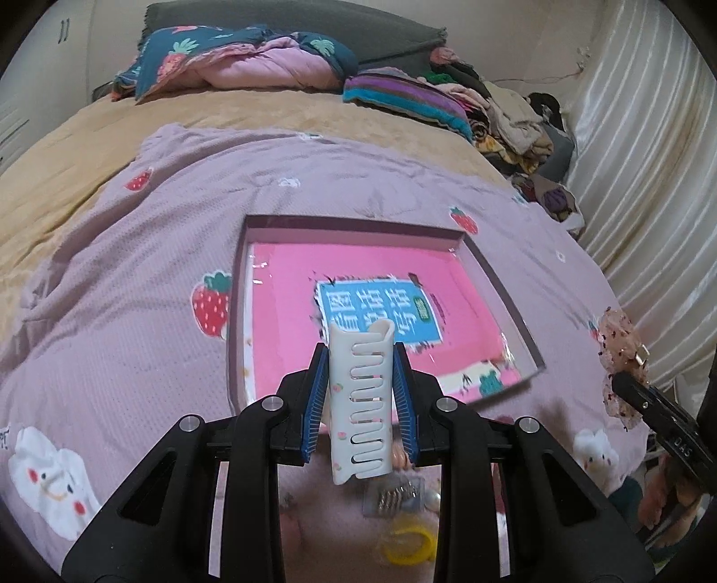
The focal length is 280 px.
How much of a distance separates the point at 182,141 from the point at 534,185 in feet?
5.834

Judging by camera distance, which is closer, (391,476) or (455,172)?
(391,476)

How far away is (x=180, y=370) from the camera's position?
18.8 centimetres

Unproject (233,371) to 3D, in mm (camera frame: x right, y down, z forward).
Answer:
(-89, 61, 176)

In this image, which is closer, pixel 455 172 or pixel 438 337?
pixel 438 337

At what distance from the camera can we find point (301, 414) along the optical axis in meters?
0.074

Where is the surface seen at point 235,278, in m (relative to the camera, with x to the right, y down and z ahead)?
(-0.108, -0.006, 0.227)

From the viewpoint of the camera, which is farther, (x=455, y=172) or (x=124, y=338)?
(x=455, y=172)

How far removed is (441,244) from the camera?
1.266ft

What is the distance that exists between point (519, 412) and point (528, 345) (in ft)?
0.259

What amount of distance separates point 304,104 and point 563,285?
94.2 cm

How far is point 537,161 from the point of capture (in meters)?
1.468

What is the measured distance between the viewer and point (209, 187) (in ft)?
1.116

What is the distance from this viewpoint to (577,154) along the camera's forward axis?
1292 millimetres

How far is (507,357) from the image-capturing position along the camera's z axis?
0.946 ft

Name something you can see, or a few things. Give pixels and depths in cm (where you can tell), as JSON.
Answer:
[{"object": "yellow ring", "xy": [408, 544]}, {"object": "shallow dark box", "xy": [481, 286], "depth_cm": 35.1}, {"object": "bow clip", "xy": [620, 354]}, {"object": "lilac strawberry-print blanket", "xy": [134, 314], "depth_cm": 20.1}]

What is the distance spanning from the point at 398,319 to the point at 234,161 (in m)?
0.372

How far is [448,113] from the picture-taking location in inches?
39.45
